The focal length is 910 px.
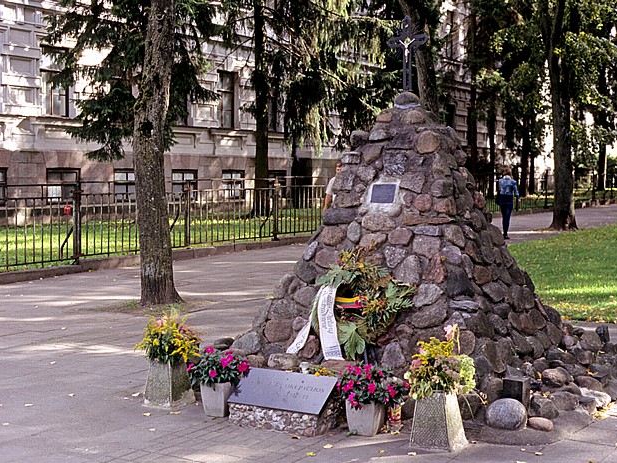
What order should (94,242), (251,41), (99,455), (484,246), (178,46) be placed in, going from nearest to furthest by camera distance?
(99,455), (484,246), (94,242), (178,46), (251,41)

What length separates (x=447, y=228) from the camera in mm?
8418

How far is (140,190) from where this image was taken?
1341 centimetres

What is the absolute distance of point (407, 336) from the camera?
321 inches

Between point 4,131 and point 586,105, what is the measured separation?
2158 centimetres

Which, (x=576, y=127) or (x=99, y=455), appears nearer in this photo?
(x=99, y=455)

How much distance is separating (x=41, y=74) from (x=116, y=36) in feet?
14.5

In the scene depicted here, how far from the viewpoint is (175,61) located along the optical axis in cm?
2713

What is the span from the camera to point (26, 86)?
27.7m

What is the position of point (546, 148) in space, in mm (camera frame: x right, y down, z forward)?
(15390, -5367, 58546)

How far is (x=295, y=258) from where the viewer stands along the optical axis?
20.8 metres

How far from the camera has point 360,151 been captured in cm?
919

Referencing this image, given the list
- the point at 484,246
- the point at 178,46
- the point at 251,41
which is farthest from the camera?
the point at 251,41

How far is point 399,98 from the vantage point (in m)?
9.34

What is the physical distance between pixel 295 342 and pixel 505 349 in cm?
192

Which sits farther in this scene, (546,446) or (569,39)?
(569,39)

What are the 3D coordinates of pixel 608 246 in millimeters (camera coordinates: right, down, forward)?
(7086, 354, 21372)

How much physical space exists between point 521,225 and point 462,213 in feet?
74.4

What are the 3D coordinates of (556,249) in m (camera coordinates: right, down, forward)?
(5.77, 0.42, 21.07)

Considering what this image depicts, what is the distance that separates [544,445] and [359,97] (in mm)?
23431

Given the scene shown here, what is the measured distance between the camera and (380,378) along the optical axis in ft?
23.7

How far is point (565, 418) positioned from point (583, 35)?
22711mm

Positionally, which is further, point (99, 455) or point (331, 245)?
point (331, 245)
